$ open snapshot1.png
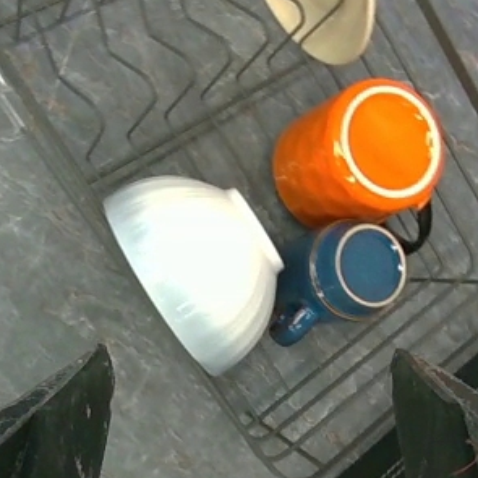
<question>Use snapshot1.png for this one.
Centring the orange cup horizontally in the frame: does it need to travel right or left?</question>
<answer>left</answer>
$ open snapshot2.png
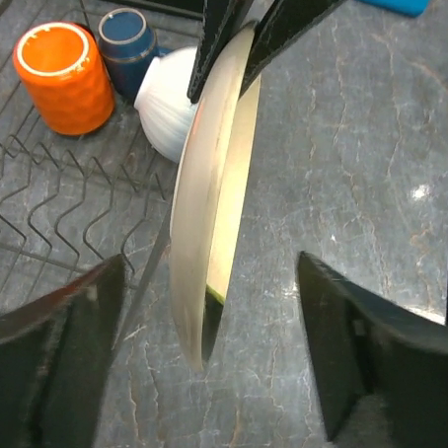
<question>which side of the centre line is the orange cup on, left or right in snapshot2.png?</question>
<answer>left</answer>
